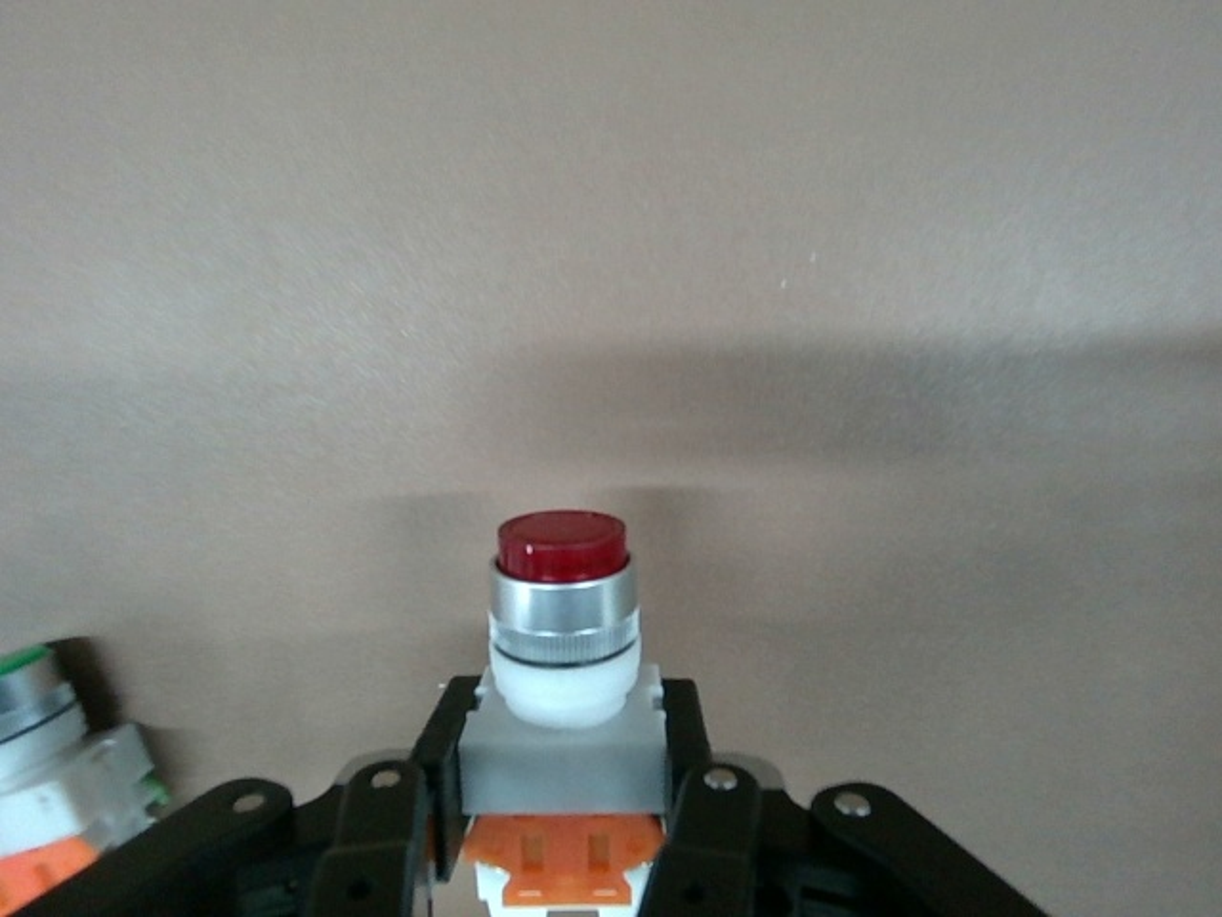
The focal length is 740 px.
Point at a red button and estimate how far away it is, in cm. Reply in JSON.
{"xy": [558, 545], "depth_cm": 12.7}
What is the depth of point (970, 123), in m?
0.183
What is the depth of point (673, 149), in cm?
18.2
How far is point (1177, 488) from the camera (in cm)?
19.8
